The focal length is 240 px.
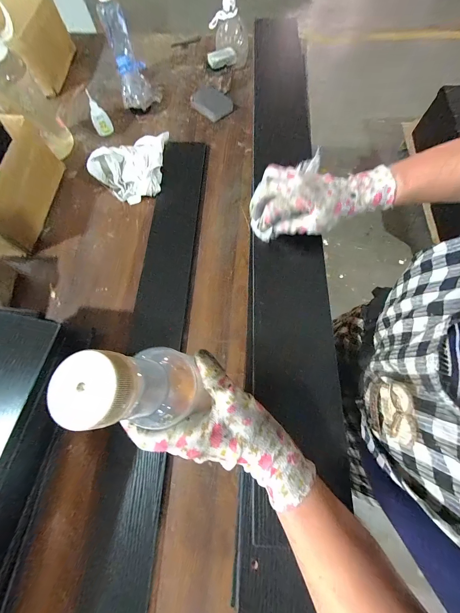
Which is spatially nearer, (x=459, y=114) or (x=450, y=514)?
(x=450, y=514)

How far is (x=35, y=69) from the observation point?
593 mm

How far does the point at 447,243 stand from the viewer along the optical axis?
212mm

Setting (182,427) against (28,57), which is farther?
(28,57)

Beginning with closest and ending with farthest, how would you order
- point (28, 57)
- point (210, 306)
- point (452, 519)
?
point (452, 519)
point (210, 306)
point (28, 57)

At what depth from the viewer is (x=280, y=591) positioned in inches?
8.86

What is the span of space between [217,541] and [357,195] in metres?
0.51

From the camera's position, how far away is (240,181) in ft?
1.87

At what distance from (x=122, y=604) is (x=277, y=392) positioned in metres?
0.37

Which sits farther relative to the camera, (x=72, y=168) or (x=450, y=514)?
(x=72, y=168)

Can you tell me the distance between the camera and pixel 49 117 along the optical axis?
53.9 centimetres

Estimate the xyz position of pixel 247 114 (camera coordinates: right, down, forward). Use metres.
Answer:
(0.046, -0.508, 0.637)

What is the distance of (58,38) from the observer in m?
0.66

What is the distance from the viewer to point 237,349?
0.44 metres

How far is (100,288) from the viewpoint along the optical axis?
0.48 metres

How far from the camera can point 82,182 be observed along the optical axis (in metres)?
0.56

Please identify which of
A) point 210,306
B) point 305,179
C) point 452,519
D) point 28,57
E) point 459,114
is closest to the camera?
point 452,519

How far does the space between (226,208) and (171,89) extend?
45.6 centimetres

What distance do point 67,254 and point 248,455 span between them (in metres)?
0.52

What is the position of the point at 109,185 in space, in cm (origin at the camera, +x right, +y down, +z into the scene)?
(-27.2, -27.5, 54.6)

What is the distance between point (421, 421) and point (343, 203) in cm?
23.5

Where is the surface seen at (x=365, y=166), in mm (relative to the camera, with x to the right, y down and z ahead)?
(845, -874, 1506)

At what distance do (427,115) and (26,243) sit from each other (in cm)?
189.4
